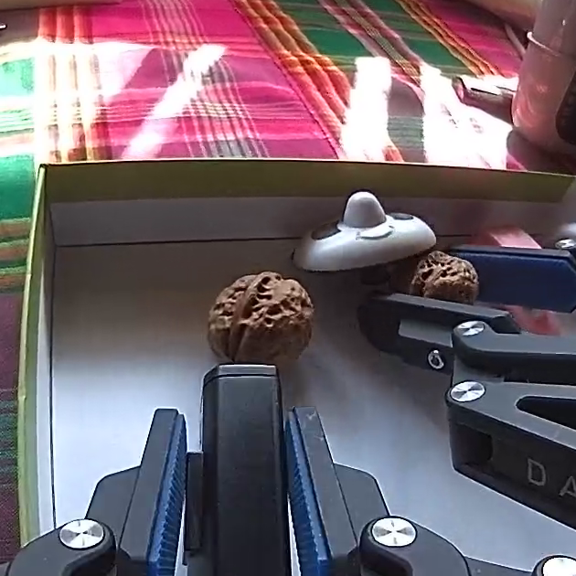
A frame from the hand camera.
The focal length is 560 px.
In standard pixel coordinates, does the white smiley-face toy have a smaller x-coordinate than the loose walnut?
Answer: no
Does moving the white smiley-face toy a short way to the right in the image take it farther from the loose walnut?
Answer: yes
